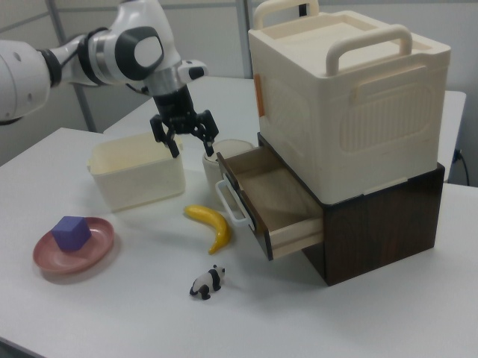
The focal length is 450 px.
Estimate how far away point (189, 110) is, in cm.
94.2
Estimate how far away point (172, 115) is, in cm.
93.2
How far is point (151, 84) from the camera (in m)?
0.896
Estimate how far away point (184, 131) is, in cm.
97.8
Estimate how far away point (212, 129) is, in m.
0.971
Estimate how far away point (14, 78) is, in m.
0.592
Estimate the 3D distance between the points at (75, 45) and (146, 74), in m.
0.138
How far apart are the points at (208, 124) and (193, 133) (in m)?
0.042
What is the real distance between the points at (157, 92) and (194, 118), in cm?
9.7
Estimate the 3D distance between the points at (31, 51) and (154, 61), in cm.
23.5
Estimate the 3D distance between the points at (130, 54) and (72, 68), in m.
0.125
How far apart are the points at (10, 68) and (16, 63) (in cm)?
1.1
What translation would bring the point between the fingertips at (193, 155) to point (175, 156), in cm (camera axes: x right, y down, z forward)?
-4.4, 0.3, 1.0
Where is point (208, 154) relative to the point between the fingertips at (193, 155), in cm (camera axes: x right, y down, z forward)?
3.6, -0.2, -3.3
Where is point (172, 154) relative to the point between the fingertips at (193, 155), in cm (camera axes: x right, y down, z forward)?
-5.0, -0.2, 0.7
